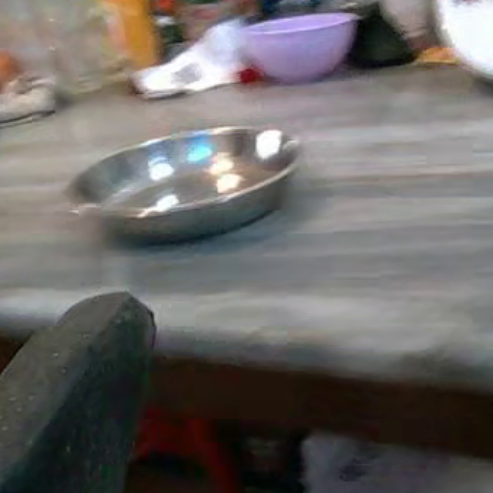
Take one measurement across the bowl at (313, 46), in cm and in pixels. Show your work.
Physical size: about 12.7 cm
Edges: (247, 55), (351, 42)
Size in the image = sqrt((351 - 247)^2 + (55 - 42)^2) = 105 px
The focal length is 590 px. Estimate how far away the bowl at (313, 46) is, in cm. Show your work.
Distance = focal length * physical size / size in the image = 590 * 12.7 / 105 = 71.4 cm
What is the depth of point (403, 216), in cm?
33.4
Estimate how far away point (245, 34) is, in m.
0.742
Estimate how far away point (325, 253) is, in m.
0.306
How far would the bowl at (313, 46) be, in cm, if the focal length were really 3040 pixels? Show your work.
Distance = focal length * physical size / size in the image = 3040 * 12.7 / 105 = 367.7 cm
